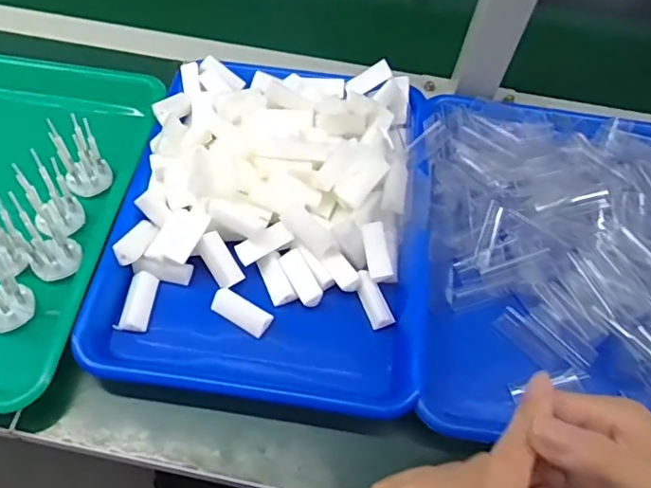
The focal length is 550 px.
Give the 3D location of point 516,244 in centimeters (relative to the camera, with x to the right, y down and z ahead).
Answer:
(15.6, 0.0, 46.2)

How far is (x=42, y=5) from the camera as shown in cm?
103.8

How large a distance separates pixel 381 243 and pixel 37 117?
0.365 meters

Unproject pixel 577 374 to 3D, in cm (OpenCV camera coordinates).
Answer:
(18.4, 9.6, 41.5)

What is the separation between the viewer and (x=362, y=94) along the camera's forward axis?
528 mm

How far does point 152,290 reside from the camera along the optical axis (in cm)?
42.7

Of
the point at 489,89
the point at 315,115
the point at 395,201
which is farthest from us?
the point at 489,89

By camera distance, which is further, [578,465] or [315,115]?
[315,115]

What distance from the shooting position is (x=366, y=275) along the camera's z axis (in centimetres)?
43.3

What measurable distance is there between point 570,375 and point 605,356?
0.095ft

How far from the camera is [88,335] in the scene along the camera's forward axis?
390 millimetres

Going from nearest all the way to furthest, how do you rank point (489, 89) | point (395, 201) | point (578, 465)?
1. point (578, 465)
2. point (395, 201)
3. point (489, 89)

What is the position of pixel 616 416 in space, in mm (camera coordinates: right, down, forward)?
(150, 89, 294)

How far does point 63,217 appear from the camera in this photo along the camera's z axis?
0.442m

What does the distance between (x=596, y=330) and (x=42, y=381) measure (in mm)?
402

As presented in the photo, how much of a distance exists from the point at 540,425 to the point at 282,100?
0.354 m

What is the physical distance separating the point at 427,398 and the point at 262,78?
332mm

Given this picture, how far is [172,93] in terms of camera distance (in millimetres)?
526

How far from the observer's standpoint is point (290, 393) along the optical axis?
1.267ft

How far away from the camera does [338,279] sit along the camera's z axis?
433mm

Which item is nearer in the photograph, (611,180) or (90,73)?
(611,180)

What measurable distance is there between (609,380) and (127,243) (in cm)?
37.3

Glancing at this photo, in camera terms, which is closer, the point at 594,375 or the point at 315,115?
the point at 594,375
